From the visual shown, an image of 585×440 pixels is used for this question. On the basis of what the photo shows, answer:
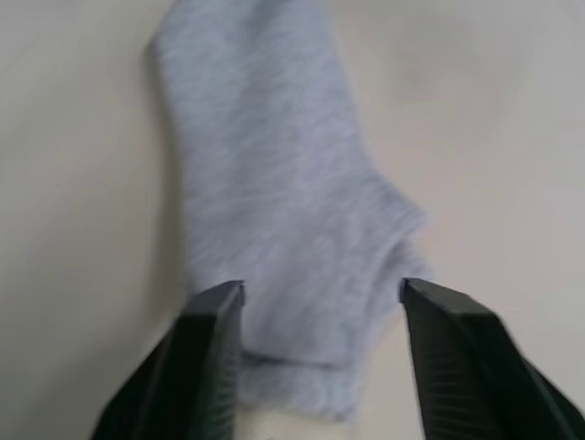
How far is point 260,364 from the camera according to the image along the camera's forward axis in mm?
125

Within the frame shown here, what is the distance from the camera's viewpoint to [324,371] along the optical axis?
0.125 metres

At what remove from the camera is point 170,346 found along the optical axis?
6.9 cm

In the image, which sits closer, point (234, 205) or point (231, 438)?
point (231, 438)

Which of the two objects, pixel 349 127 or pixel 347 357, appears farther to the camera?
pixel 349 127

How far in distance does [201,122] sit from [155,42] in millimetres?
41

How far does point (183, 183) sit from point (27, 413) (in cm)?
7.4

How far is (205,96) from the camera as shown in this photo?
0.173 meters

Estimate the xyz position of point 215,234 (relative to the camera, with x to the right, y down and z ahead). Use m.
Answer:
(-0.022, 0.004, 0.141)

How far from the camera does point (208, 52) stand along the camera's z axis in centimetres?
18.6

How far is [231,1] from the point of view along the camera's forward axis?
0.682 ft

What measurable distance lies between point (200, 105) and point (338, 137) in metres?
0.049

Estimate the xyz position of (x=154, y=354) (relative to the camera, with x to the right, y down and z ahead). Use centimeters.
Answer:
(-2.0, 2.0, 7.1)

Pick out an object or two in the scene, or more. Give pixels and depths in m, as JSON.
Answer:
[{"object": "socks", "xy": [273, 173], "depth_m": 0.157}]

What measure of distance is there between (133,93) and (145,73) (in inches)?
0.43

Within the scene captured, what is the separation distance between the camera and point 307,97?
181mm

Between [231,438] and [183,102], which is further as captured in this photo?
[183,102]

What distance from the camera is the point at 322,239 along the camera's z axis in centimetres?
14.9
